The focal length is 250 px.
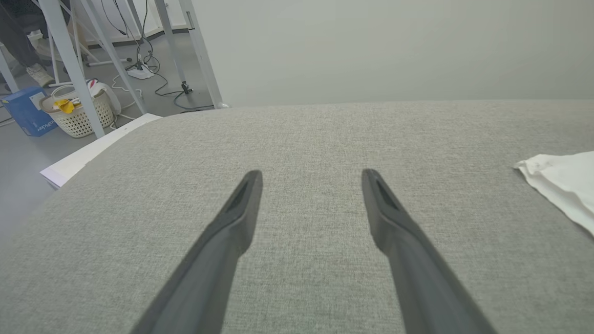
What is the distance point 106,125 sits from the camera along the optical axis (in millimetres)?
1029

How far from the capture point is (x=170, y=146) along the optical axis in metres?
0.277

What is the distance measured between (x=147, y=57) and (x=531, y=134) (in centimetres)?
205.3

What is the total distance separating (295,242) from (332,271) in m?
0.030

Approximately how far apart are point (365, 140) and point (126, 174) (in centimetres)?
23.5

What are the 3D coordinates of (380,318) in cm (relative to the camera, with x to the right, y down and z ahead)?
(4.1, 7.4, 12.1)

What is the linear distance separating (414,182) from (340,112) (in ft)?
0.470

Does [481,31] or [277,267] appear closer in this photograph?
[277,267]

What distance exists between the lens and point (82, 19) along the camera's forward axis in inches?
70.08

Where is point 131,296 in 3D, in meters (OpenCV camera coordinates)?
(-0.096, 0.076, 0.146)

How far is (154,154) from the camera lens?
26.8cm

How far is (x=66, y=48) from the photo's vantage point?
2.297 feet

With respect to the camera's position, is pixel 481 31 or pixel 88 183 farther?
pixel 481 31

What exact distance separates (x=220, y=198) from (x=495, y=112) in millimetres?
293

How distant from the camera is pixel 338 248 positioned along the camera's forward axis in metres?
0.153

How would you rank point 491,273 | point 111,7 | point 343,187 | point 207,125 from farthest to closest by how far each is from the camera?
point 111,7 > point 207,125 > point 343,187 > point 491,273

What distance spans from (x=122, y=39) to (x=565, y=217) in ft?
8.529

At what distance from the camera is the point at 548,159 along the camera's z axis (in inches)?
7.29

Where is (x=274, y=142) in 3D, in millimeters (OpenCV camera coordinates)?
(-22, -24, 252)

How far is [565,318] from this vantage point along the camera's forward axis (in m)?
0.110

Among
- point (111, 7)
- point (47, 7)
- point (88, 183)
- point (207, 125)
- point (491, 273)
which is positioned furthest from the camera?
point (111, 7)

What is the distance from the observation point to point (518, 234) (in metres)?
0.145

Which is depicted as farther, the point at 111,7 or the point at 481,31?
the point at 111,7
